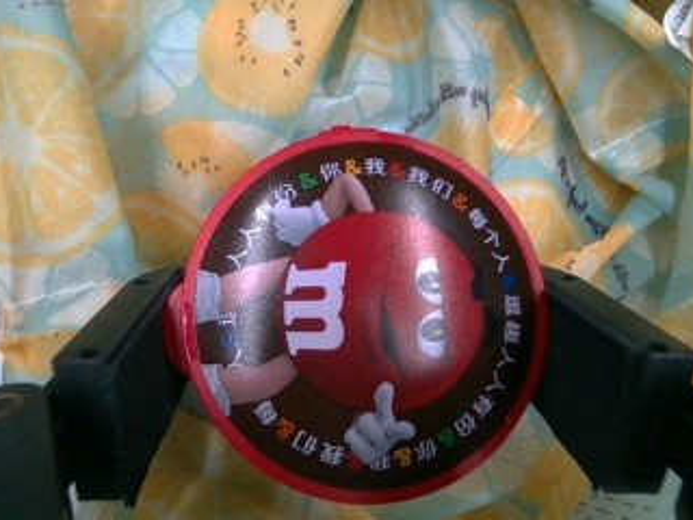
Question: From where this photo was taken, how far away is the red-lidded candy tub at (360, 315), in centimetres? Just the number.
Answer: 8.2

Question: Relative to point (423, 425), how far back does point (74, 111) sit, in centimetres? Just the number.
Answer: 2.0

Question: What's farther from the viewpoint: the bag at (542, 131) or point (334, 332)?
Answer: bag at (542, 131)

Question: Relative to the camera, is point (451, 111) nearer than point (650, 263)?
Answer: Yes.

